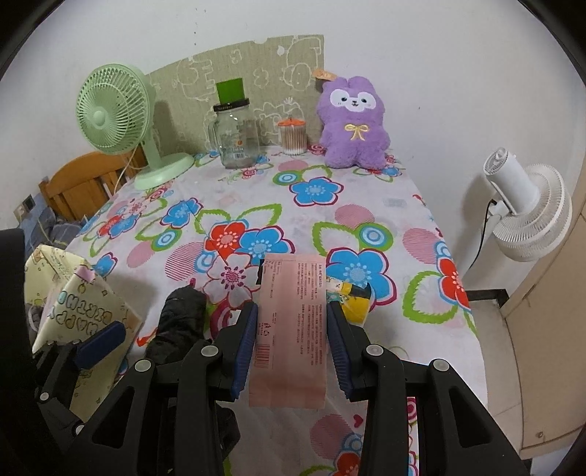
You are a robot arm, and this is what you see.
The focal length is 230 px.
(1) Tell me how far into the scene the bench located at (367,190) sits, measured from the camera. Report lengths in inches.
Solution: 13.3 in
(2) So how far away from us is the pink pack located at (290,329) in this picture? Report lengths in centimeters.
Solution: 11.4 cm
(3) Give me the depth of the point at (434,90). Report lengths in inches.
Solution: 13.9 in
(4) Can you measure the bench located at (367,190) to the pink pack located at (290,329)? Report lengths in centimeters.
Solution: 29.0 cm
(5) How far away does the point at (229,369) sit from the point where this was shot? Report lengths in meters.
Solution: 0.071 m
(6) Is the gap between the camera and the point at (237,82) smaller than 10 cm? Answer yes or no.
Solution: no
